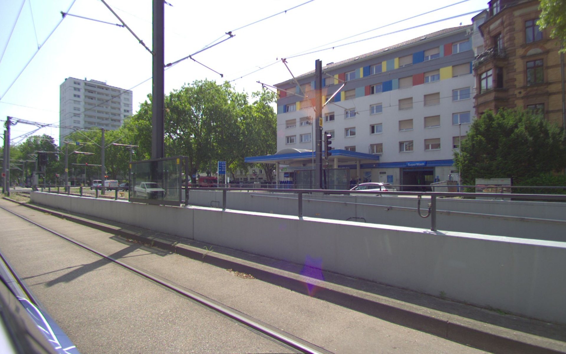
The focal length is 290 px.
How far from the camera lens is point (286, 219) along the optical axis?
14732mm

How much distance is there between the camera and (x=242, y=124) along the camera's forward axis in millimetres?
59832

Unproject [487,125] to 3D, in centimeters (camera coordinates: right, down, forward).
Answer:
(1509, -353, 2121)

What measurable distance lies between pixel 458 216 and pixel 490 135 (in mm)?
14611

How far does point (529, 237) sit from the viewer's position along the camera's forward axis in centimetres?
885

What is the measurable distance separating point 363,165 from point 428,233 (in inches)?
1313

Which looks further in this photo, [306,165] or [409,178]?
[306,165]

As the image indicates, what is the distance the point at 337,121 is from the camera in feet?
151

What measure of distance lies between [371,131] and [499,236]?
35190 millimetres

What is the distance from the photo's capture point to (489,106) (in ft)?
84.1

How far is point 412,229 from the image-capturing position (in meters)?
11.1

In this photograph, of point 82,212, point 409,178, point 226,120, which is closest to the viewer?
point 82,212

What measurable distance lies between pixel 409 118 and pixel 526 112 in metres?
19.2

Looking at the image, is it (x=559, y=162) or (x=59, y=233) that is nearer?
(x=59, y=233)

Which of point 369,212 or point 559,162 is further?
point 559,162

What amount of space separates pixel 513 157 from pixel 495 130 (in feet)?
7.18

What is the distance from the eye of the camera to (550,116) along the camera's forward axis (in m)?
23.1

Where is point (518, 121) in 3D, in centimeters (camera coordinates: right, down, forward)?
(1758, -386, 2157)

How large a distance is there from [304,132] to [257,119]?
1265 centimetres

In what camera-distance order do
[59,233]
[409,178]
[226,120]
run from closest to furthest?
1. [59,233]
2. [409,178]
3. [226,120]

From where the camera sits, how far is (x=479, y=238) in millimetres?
9679

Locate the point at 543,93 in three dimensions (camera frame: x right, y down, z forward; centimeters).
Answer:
(2094, -633, 2329)

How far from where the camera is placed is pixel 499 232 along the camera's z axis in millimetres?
9312
